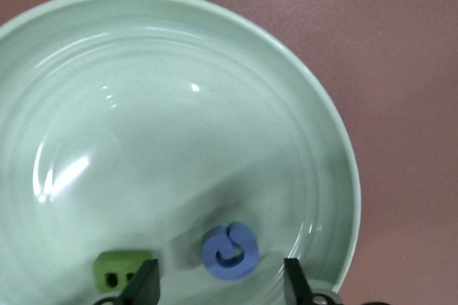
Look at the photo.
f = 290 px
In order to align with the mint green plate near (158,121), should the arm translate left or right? Left
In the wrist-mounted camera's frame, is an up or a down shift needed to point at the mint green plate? Up
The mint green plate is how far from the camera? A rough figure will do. 146 millimetres
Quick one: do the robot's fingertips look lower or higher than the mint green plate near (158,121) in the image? Lower
